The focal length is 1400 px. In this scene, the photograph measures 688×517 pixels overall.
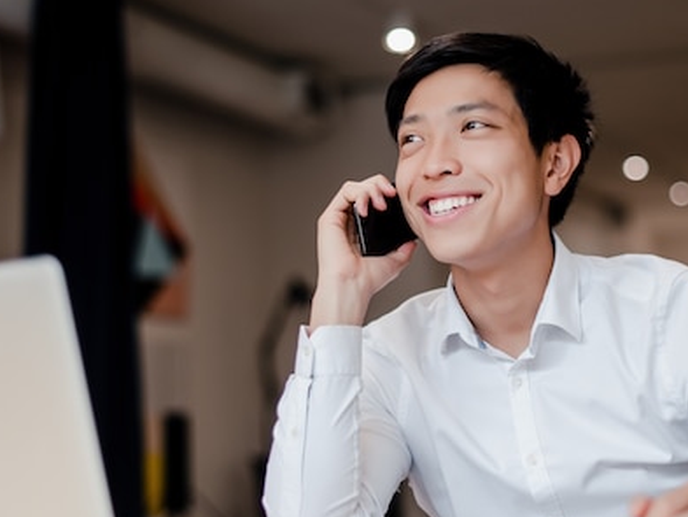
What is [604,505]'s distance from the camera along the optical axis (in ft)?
5.57

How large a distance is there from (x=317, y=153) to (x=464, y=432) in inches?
264

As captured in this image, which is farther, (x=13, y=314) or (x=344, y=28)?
(x=344, y=28)

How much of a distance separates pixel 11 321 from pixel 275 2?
18.7 feet

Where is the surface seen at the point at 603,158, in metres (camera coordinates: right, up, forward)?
(1.95, 0.75, 10.54)

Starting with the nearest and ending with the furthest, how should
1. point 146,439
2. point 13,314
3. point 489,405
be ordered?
point 13,314
point 489,405
point 146,439

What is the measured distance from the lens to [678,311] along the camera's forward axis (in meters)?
1.69

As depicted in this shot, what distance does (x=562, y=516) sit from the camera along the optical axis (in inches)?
66.9

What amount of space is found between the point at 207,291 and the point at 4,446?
676 cm

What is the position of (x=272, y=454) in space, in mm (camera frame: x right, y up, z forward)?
(-88, -240, 1711)

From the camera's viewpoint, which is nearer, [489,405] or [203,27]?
[489,405]

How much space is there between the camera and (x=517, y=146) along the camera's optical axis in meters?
1.86

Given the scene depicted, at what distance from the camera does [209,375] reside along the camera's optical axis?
7.71 m

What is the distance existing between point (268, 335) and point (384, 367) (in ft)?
20.5

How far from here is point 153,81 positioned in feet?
22.7

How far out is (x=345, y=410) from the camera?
1668mm

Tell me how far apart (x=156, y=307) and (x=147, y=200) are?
1.81 feet

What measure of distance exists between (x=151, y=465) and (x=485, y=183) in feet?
17.7

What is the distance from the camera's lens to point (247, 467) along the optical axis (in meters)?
7.89

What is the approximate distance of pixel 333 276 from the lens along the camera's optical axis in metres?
1.76

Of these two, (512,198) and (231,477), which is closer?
(512,198)

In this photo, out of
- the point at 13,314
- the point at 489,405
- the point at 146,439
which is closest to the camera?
the point at 13,314

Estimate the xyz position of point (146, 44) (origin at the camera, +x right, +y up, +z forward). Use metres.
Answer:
(-0.92, 0.99, 6.54)
